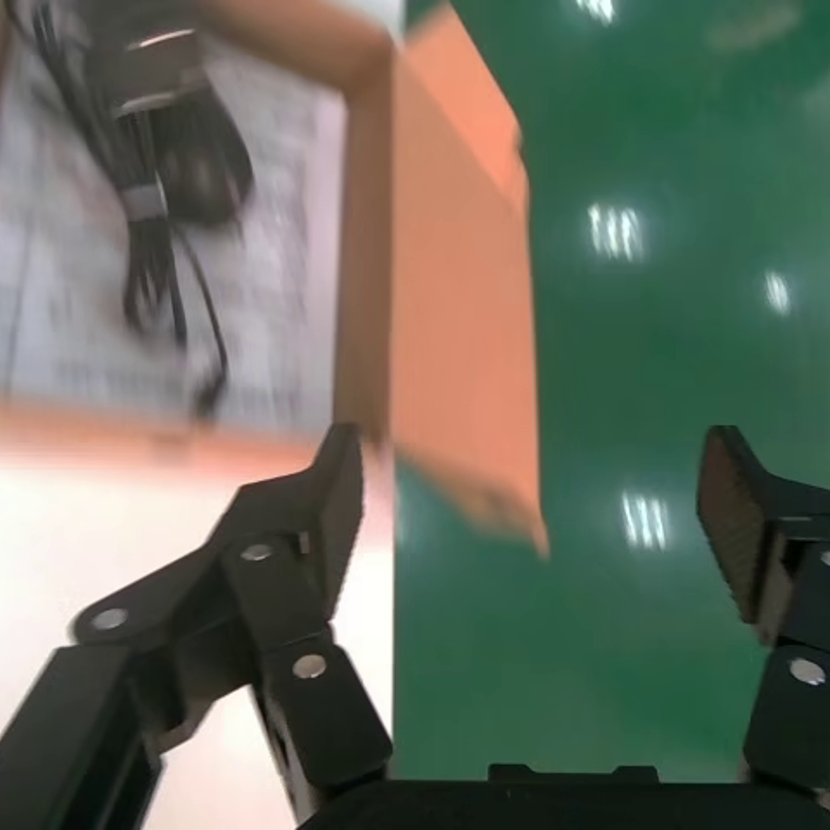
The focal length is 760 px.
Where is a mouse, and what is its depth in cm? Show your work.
Location: (204, 163)
Edge pixels: (186, 98), (219, 223)
Span in the image = √((219 − 186)² + (223 − 98)²) = 129 px
Real span ≈ 6.3 cm
Distance from the camera = focal length × real span ÷ span in the image = 760 × 6.3 ÷ 129 = 37.1 cm
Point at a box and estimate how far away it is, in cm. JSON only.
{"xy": [434, 327], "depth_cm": 40.9}
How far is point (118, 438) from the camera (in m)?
0.305
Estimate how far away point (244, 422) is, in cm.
35.5
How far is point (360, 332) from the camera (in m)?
0.384
